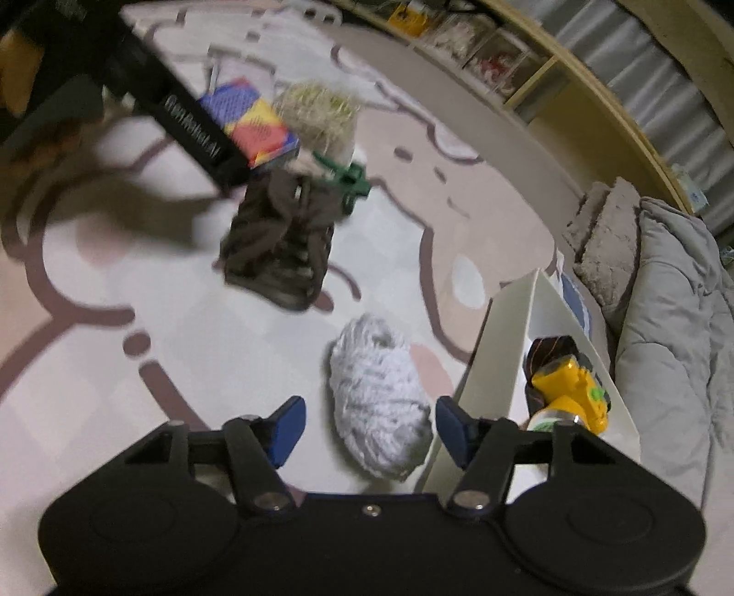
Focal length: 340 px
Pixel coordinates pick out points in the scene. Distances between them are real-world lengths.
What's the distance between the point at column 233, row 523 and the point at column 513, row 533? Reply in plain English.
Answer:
Best guess: 4.7 cm.
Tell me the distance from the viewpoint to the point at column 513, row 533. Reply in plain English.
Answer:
About 4.5 cm.
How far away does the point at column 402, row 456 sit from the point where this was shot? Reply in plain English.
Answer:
I'd estimate 12.9 cm.
